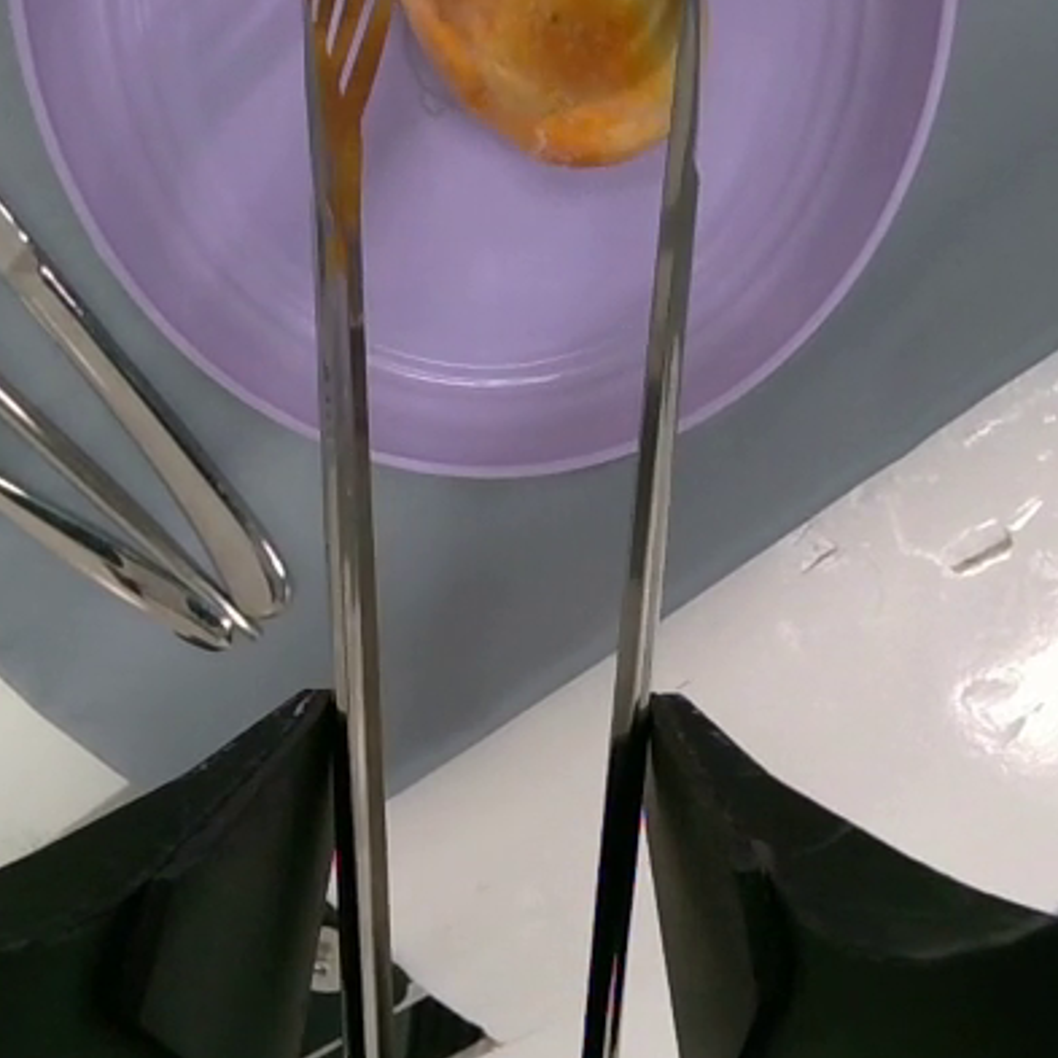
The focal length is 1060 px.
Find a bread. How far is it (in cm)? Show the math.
Location: (547, 30)
Endpoints: (424, 51), (674, 51)
Size in pixels = 674 − 424 = 250 px
True size ≈ 5.2 cm
Distance = focal length × true size / size in pixels = 1060 × 5.2 / 250 = 22.0 cm
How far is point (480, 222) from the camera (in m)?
0.255
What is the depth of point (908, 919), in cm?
6.9
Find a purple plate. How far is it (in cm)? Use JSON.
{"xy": [162, 63], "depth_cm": 23.7}
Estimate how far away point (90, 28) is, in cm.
22.9
